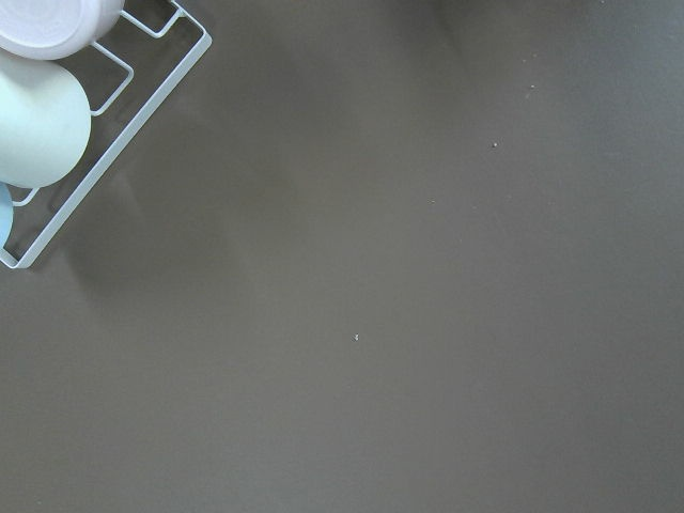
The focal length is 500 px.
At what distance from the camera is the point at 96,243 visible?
38.2cm

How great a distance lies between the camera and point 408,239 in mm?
366

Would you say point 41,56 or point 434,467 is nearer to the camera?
point 41,56

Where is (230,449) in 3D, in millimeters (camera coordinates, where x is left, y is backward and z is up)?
(85, -378, -144)

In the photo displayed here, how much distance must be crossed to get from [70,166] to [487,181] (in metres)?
0.275

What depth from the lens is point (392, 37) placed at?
0.365 meters

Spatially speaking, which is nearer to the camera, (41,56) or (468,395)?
(41,56)

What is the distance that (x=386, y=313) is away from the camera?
369 millimetres

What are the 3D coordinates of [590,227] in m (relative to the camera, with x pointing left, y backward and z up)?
(-0.179, -0.358, 0.023)

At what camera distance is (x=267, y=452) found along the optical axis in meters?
0.376

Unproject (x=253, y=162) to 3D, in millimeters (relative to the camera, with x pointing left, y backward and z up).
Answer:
(67, -373, 72)

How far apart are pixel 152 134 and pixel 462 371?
0.293m

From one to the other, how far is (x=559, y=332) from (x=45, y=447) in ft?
1.318

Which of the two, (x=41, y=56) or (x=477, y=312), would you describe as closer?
(x=41, y=56)

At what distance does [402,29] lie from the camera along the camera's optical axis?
36.4cm

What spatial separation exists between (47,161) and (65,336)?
0.538 feet

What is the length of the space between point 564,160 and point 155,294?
319 mm

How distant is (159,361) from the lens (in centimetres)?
38.0

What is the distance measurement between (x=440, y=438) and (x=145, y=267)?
25.6 cm

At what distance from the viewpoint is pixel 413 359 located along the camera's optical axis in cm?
36.8

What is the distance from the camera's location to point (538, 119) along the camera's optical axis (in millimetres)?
359
